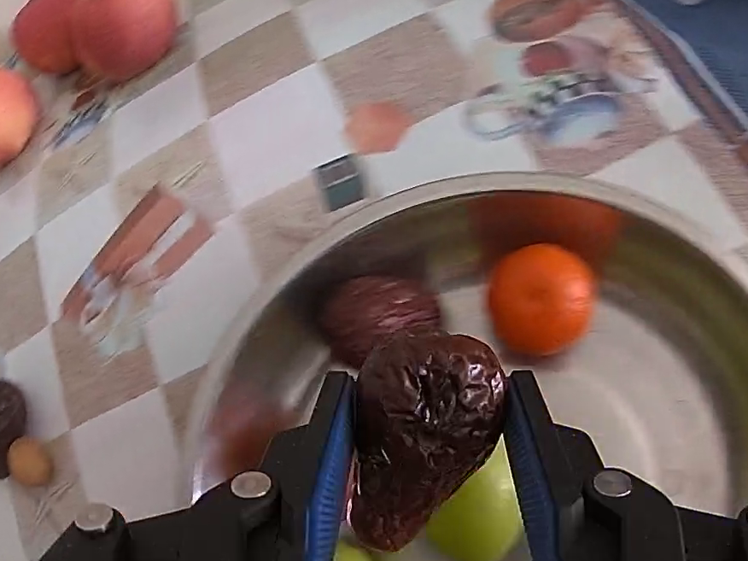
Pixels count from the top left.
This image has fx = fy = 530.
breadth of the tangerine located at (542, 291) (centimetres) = 4
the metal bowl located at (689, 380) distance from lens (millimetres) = 179
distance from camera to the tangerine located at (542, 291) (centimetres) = 17
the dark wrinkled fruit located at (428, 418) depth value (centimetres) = 10
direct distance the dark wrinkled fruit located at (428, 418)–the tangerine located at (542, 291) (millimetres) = 81
